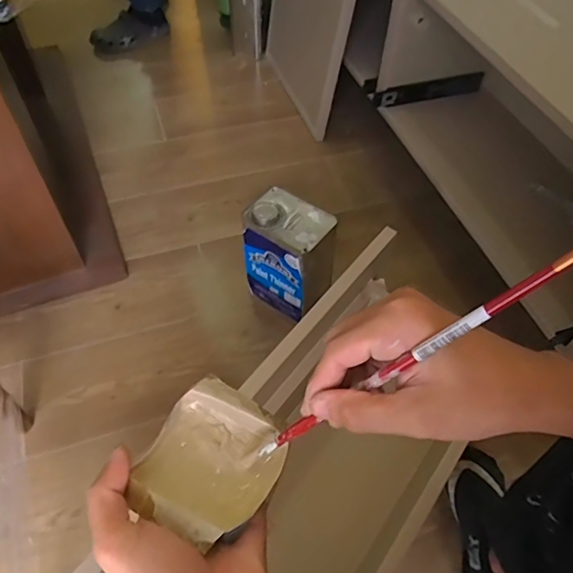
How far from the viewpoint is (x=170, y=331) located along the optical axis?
1025mm

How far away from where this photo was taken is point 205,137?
4.434 ft

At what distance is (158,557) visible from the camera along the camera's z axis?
0.887 feet

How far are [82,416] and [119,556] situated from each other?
0.717 meters

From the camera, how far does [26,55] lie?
4.528 ft

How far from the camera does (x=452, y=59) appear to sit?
107.1 centimetres

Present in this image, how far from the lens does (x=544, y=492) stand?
0.578 m

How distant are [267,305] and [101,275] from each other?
1.194 ft

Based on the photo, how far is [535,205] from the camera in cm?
101.3

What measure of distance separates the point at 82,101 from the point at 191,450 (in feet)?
4.708

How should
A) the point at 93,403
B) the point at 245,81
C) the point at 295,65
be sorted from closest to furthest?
the point at 93,403 < the point at 295,65 < the point at 245,81

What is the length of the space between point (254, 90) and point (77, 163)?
0.584 m

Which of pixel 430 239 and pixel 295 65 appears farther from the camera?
pixel 295 65

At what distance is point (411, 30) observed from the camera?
101.8 cm

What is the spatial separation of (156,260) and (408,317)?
3.109 ft

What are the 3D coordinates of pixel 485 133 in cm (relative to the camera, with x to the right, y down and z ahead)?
(45.2, -34.7, 112.8)

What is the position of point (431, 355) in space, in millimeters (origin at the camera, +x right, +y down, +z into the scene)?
(75, 36, 258)

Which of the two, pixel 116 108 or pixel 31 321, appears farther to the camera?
pixel 116 108

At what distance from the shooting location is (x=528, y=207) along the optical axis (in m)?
1.021

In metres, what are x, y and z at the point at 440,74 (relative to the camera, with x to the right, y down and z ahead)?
(0.341, -0.470, 1.102)

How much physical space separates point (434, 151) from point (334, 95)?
353mm

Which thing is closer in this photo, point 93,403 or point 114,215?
point 93,403

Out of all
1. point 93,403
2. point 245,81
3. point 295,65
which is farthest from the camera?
point 245,81
